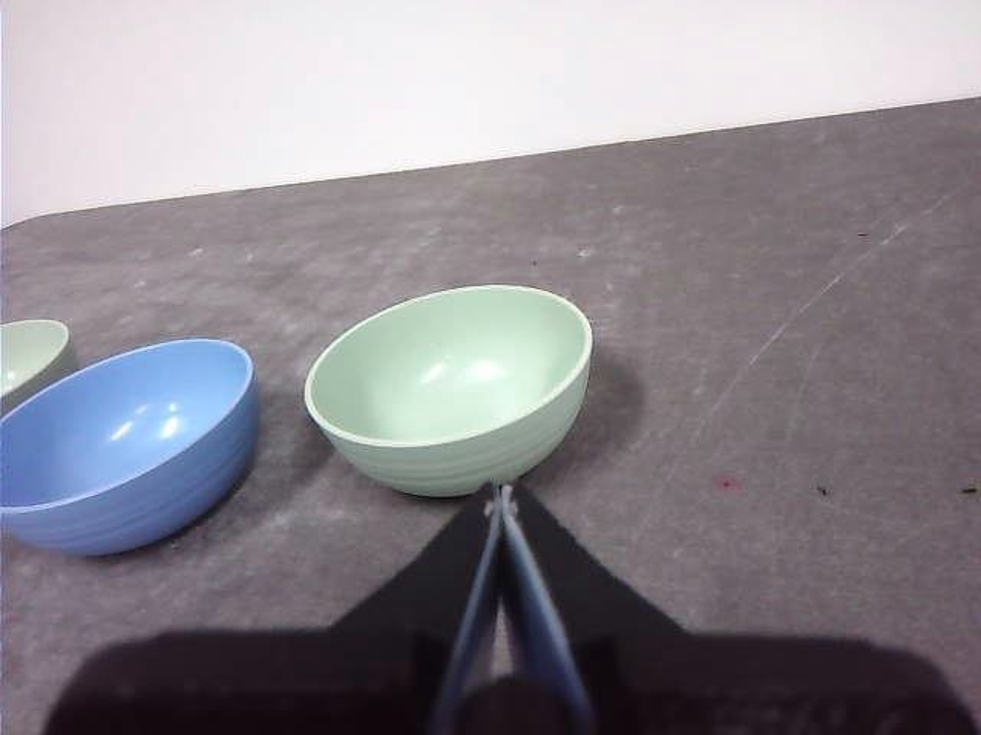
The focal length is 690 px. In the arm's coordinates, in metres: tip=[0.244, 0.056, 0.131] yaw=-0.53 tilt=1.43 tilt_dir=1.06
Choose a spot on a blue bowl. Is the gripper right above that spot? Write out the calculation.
Blue bowl: pixel (127, 447)
Going straight down, the gripper lands: below the picture
Gap right in the picture ≈ -0.226 m
Gap up in the picture ≈ 0.212 m
Picture right, in the arm's axes = (cos(yaw), sin(yaw)) = (cos(-0.53), sin(-0.53)) = (0.863, -0.506)
Picture up, in the arm's axes = (-sin(yaw), cos(yaw)) = (0.506, 0.863)
Move = gap right · picture right + gap up · picture up = -0.226 · (0.863, -0.506) + 0.212 · (0.506, 0.863) = (-0.088, 0.297) m
Goal = tip + move = (0.244, 0.056) + (-0.088, 0.297) = (0.156, 0.353) m
Distance to move = √((-0.088)² + 0.297²) = 0.310 m
Lined up (within 0.02 m)? 0.310 ≥ 0.02, so no
